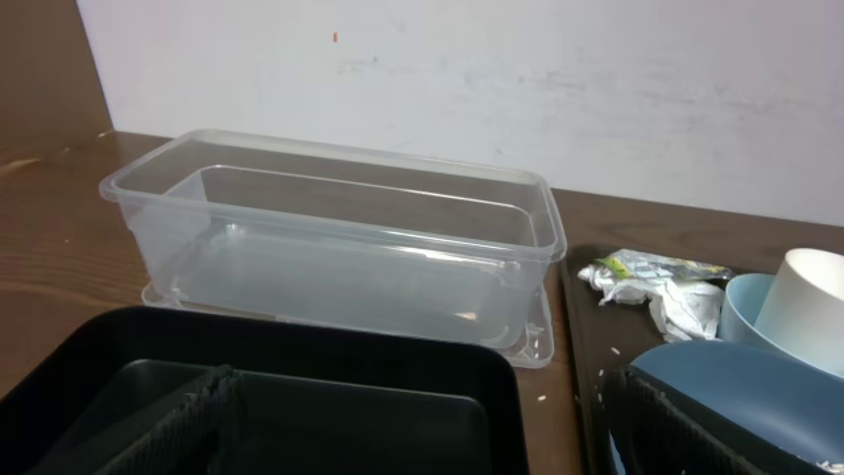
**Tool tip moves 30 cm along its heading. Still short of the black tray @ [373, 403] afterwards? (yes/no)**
no

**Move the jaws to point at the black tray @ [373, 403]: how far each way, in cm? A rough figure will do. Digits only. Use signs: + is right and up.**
-3, -15

